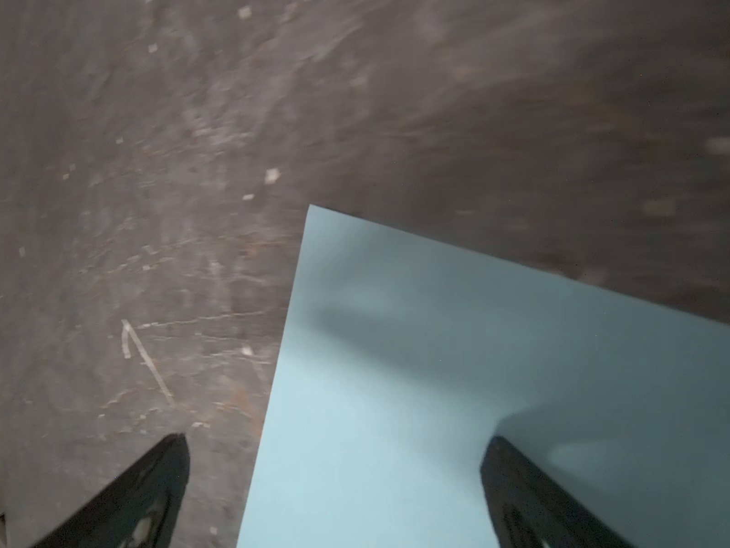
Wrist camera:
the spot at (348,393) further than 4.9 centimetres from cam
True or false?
true

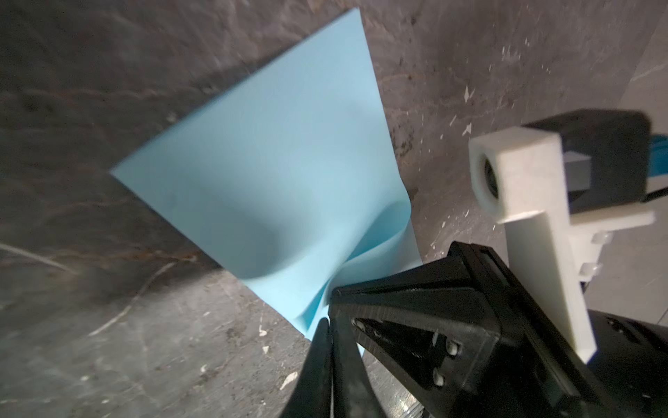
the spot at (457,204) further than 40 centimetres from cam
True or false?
false

